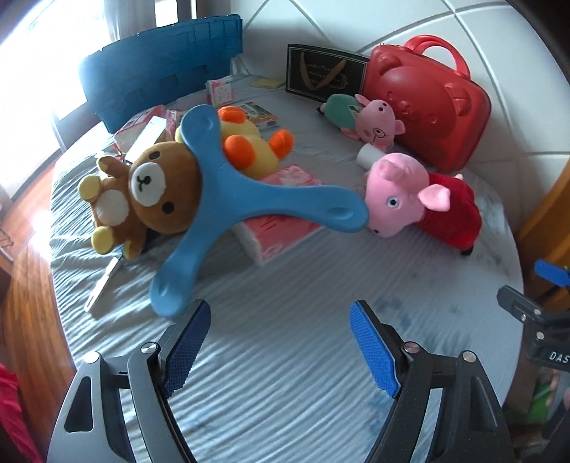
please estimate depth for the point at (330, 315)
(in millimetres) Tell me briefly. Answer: Roughly 215 mm from the viewpoint.
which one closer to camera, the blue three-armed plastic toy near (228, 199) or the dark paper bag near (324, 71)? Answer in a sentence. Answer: That's the blue three-armed plastic toy.
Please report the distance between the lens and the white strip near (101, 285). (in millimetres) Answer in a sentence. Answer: The depth is 216 mm.
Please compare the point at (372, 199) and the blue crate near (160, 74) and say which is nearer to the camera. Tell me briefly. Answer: The point at (372, 199), by the look of it.
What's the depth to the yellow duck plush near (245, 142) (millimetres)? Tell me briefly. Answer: Depth: 233 mm.
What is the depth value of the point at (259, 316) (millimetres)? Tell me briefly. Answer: Maybe 213 mm.
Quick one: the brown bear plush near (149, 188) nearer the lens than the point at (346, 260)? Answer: Yes.
